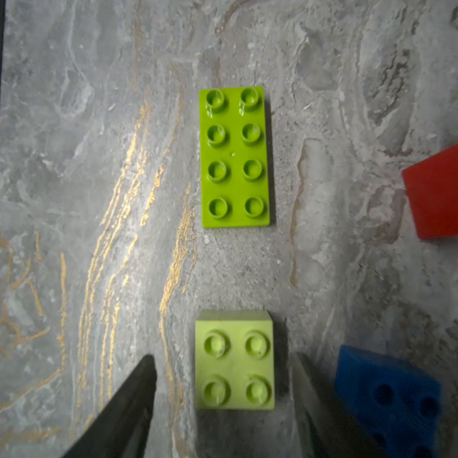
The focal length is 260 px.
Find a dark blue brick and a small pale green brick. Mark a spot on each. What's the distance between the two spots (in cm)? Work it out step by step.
Dark blue brick: at (391, 399), depth ≈ 9.7 cm
Small pale green brick: at (234, 369), depth ≈ 10.4 cm
Difference across the image ≈ 5.9 cm
Depth difference = 10.4 - 9.7 = 0.7 cm
Total distance = sqrt(difference across the image^2 + depth difference^2) = sqrt(5.9^2 + 0.7^2) = 5.9 cm
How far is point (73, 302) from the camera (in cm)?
12.6
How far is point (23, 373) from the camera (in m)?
0.123
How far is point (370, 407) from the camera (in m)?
0.097
